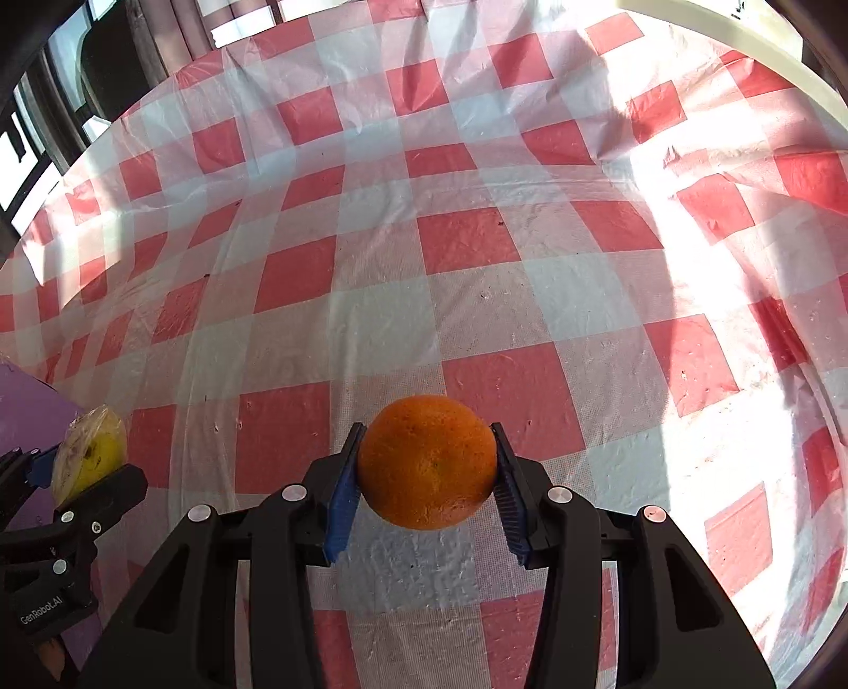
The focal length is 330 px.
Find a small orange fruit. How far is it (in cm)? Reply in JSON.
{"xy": [428, 458], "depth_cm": 8.6}
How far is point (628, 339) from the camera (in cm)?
14.9
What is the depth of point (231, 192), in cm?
28.0
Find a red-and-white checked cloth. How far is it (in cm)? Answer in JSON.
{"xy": [575, 223], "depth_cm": 19.4}
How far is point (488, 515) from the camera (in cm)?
12.0
